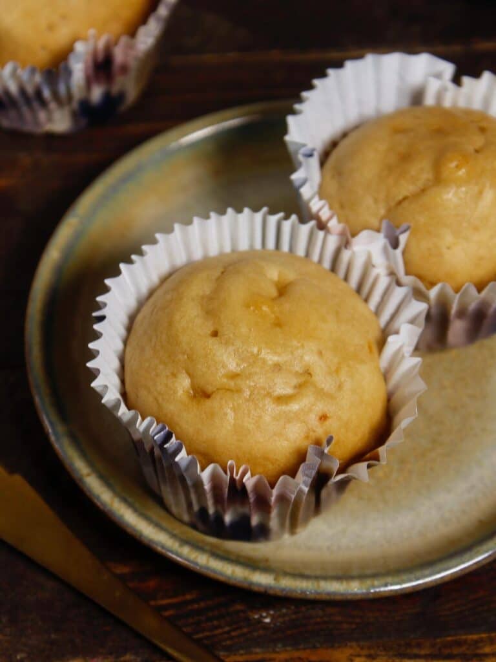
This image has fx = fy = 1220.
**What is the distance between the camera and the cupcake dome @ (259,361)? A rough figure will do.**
245 mm.

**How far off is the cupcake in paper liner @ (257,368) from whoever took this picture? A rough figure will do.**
245 mm.

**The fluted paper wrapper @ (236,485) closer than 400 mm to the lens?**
Yes.

